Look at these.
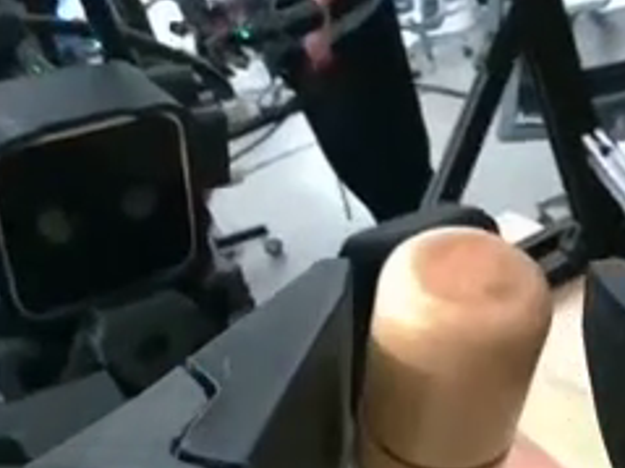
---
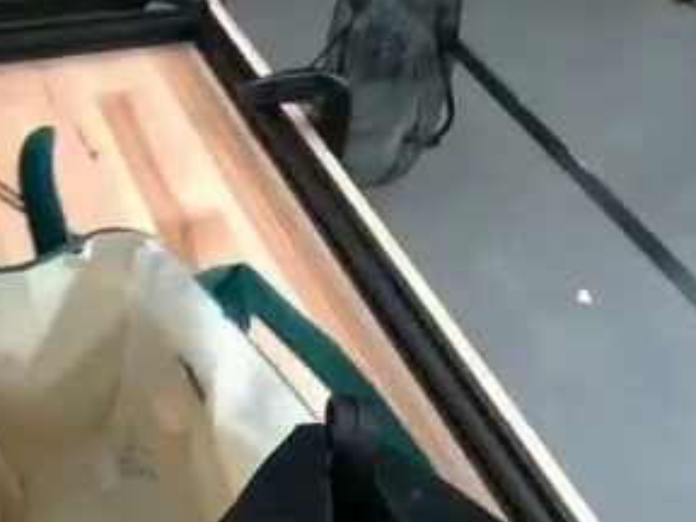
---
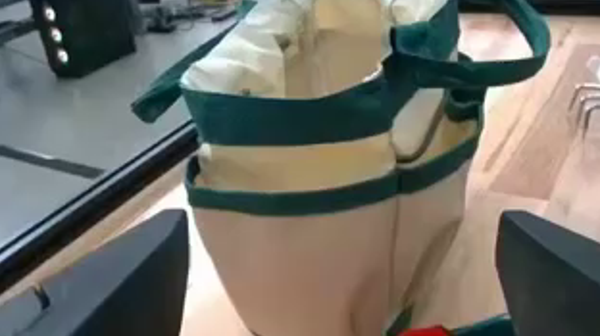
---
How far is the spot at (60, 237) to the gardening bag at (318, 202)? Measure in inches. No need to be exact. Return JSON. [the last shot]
{"result_in": 10}
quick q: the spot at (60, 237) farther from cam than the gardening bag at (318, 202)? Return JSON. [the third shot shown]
{"result": true}
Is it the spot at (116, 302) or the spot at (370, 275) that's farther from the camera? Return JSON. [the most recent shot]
{"result": "spot at (370, 275)"}
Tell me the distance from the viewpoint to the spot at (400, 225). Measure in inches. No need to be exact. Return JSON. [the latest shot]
{"result_in": 11}
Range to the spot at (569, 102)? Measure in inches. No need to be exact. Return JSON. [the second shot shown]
{"result_in": 94}
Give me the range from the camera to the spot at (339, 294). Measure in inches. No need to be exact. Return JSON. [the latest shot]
{"result_in": 10}
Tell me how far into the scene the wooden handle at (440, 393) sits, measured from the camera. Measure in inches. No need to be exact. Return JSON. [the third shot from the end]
{"result_in": 3}
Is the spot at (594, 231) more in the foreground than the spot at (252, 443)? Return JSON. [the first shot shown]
{"result": false}
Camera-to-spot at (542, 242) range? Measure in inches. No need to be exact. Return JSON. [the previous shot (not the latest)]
{"result_in": 75}
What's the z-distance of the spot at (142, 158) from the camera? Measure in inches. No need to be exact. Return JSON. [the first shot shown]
{"result_in": 8}
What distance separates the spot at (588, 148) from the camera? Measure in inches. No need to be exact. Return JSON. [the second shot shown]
{"result_in": 88}
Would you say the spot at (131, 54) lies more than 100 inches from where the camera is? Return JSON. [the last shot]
{"result": true}
